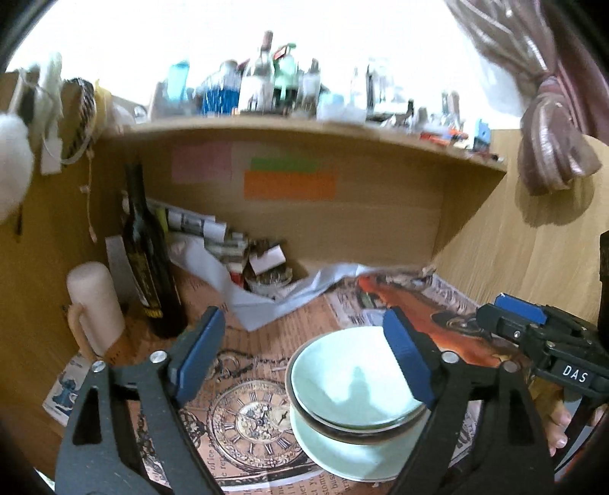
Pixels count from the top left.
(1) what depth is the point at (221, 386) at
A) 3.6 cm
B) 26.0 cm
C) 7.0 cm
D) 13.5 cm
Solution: B
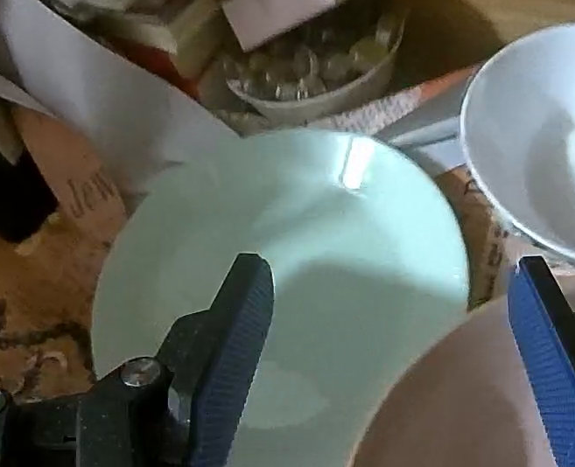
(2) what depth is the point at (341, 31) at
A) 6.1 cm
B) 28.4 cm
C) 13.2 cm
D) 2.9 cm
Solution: B
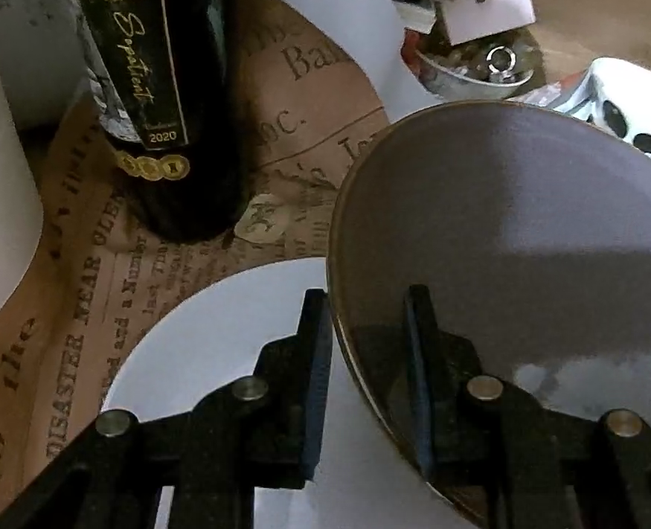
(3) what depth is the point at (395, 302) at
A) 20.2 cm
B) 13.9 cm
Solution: B
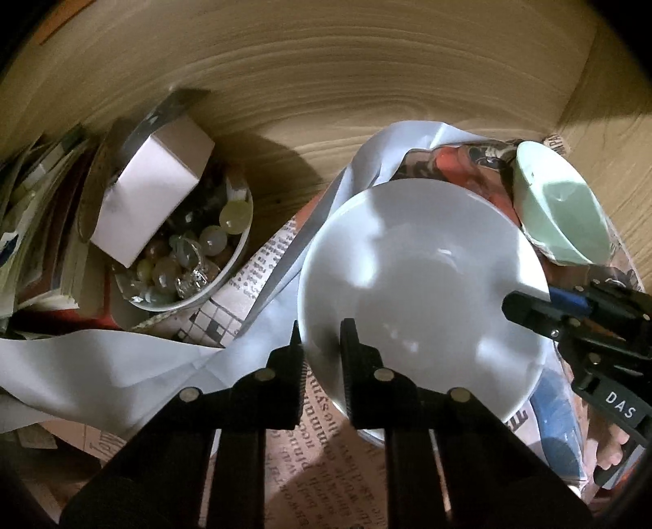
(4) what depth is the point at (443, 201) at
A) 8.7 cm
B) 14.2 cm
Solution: B
